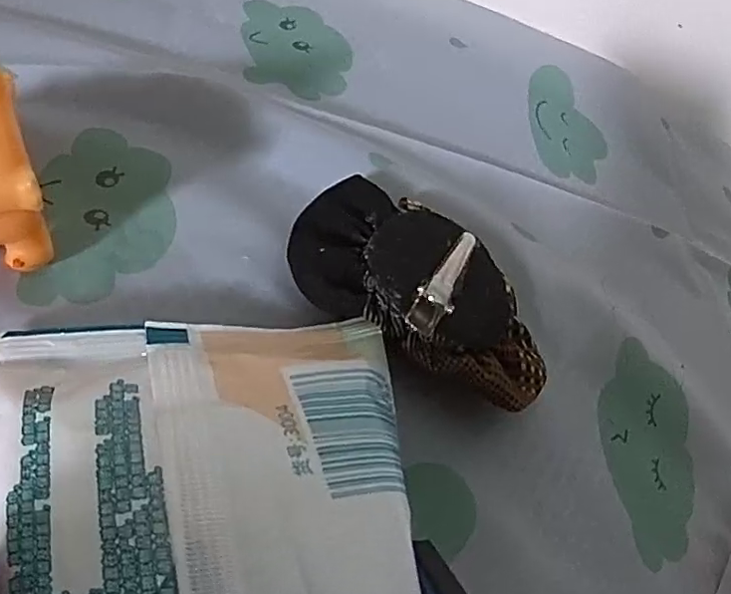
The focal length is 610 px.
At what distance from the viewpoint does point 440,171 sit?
21.1 cm

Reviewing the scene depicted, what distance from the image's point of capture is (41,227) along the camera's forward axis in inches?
5.08

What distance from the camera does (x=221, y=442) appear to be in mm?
102

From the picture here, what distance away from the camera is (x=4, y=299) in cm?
12.9

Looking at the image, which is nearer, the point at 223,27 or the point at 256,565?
the point at 256,565

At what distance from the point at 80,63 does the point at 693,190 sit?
28.4cm

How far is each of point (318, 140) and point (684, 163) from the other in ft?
0.687

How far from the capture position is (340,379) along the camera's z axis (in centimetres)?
12.3

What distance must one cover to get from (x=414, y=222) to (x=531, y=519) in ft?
0.269

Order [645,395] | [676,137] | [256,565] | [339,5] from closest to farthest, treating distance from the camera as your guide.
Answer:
[256,565] < [645,395] < [339,5] < [676,137]

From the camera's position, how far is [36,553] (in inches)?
3.25

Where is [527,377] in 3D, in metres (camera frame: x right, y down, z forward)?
(0.042, 0.019, 0.153)

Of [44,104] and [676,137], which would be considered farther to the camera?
[676,137]

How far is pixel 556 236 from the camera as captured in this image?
0.707 ft

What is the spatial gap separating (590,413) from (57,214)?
162 mm

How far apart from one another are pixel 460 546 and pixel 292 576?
2.34 inches

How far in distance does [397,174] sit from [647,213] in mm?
128

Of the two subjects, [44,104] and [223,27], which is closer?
[44,104]

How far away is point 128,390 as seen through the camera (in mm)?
106

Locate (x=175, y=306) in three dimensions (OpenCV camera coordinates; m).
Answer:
(-0.046, 0.002, 0.145)

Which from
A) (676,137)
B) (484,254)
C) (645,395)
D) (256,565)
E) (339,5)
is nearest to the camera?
(256,565)

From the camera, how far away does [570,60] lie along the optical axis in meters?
0.289

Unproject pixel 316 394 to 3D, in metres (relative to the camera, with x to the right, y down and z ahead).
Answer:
(-0.009, 0.019, 0.117)
